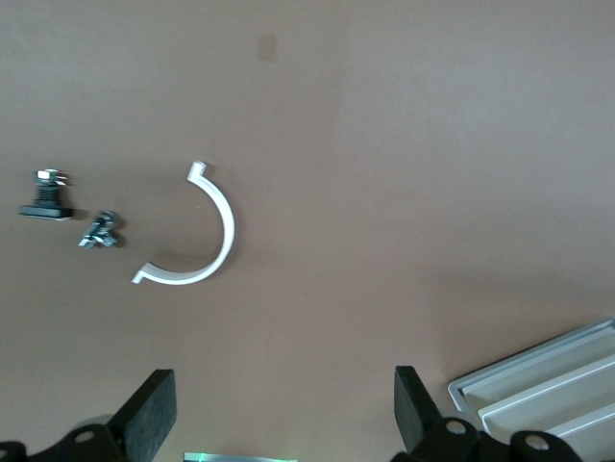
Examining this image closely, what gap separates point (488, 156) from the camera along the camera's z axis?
0.502 metres

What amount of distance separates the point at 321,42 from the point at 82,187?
1.210ft

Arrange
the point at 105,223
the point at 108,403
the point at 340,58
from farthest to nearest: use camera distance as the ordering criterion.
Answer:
the point at 108,403 → the point at 105,223 → the point at 340,58

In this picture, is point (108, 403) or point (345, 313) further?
point (108, 403)

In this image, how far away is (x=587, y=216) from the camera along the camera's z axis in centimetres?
52.8

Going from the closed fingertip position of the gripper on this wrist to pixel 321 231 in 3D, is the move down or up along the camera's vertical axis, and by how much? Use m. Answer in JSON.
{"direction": "up", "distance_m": 0.067}

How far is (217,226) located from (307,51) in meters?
0.257

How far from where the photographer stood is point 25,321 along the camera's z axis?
1.823 feet

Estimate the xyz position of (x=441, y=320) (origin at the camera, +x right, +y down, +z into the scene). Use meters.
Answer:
(0.201, 0.130, 0.571)

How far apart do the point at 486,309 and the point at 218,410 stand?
1.500 feet

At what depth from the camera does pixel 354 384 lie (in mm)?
600

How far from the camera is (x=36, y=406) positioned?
0.598m

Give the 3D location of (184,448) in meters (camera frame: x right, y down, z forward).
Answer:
(-0.215, 0.362, 0.628)

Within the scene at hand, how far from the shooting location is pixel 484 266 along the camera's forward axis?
547mm

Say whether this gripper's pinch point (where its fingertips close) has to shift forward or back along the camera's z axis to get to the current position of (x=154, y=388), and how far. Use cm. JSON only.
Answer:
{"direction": "back", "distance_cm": 3.2}

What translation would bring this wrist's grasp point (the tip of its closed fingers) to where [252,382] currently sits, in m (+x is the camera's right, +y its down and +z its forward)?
(-0.083, 0.174, 0.431)

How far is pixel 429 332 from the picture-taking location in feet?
1.891

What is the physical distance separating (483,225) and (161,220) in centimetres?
45.5

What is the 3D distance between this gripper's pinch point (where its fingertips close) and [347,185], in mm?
374

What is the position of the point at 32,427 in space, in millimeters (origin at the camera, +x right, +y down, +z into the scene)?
(-458, 317, 610)

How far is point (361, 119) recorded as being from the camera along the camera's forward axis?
485 mm

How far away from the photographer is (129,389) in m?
0.593

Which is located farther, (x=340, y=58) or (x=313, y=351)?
(x=313, y=351)

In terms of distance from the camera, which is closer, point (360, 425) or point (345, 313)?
point (345, 313)

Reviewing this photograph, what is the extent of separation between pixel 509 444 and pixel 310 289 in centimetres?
45.5

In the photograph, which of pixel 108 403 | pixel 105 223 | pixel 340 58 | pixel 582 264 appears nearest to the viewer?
pixel 340 58

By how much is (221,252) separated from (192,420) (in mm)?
304
